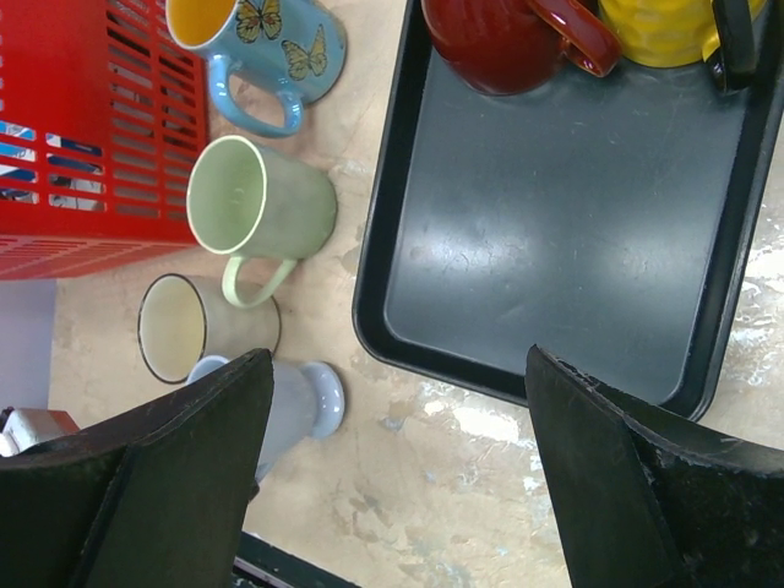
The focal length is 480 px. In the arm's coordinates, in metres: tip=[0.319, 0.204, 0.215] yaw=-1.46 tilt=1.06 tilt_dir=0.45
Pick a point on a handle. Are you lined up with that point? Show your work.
Handle: pixel (222, 66)
Where the gripper would land if lowered straight down: (554, 352)
Offset right in the picture ≈ -0.194 m
Offset up in the picture ≈ 0.201 m
Picture right, in the arm's axes = (cos(yaw), sin(yaw)) = (cos(-1.46), sin(-1.46)) = (0.111, -0.994)
Picture up, in the arm's axes = (-sin(yaw), cos(yaw)) = (0.994, 0.111)
Move = offset right × picture right + offset up × picture up = -0.194 × (0.111, -0.994) + 0.201 × (0.994, 0.111) = (0.178, 0.215) m
Target = tip + move = (0.319, 0.204) + (0.178, 0.215) = (0.497, 0.419) m
Length of the move = √(0.178² + 0.215²) = 0.279 m
Lined up (within 0.02 m)? 0.279 ≥ 0.02, so no
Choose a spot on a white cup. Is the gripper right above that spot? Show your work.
White cup: pixel (189, 324)
Where the gripper would land if lowered straight down: (554, 352)
Offset right in the picture ≈ -0.307 m
Offset up in the picture ≈ 0.024 m
Picture right, in the arm's axes = (cos(yaw), sin(yaw)) = (cos(-1.46), sin(-1.46)) = (0.111, -0.994)
Picture up, in the arm's axes = (-sin(yaw), cos(yaw)) = (0.994, 0.111)
Move = offset right × picture right + offset up × picture up = -0.307 × (0.111, -0.994) + 0.024 × (0.994, 0.111) = (-0.010, 0.308) m
Target = tip + move = (0.319, 0.204) + (-0.010, 0.308) = (0.309, 0.512) m
Length of the move = √((-0.010)² + 0.308²) = 0.308 m
Lined up (within 0.02 m)? 0.308 ≥ 0.02, so no
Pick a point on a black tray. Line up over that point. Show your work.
Black tray: pixel (572, 217)
Where the gripper would land if lowered straight down: (554, 352)
Offset right in the picture ≈ 0.016 m
Offset up in the picture ≈ 0.088 m
Picture right, in the arm's axes = (cos(yaw), sin(yaw)) = (cos(-1.46), sin(-1.46)) = (0.111, -0.994)
Picture up, in the arm's axes = (-sin(yaw), cos(yaw)) = (0.994, 0.111)
Move = offset right × picture right + offset up × picture up = 0.016 × (0.111, -0.994) + 0.088 × (0.994, 0.111) = (0.089, -0.006) m
Target = tip + move = (0.319, 0.204) + (0.089, -0.006) = (0.408, 0.198) m
Length of the move = √(0.089² + (-0.006)²) = 0.089 m
Lined up to begin with (within 0.02 m)? 0.089 ≥ 0.02, so no
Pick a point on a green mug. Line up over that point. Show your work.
Green mug: pixel (238, 221)
Where the gripper would land if lowered straight down: (554, 352)
Offset right in the picture ≈ -0.245 m
Offset up in the picture ≈ 0.110 m
Picture right, in the arm's axes = (cos(yaw), sin(yaw)) = (cos(-1.46), sin(-1.46)) = (0.111, -0.994)
Picture up, in the arm's axes = (-sin(yaw), cos(yaw)) = (0.994, 0.111)
Move = offset right × picture right + offset up × picture up = -0.245 × (0.111, -0.994) + 0.110 × (0.994, 0.111) = (0.082, 0.256) m
Target = tip + move = (0.319, 0.204) + (0.082, 0.256) = (0.401, 0.460) m
Length of the move = √(0.082² + 0.256²) = 0.269 m
Lined up to begin with (within 0.02 m)? 0.269 ≥ 0.02, so no
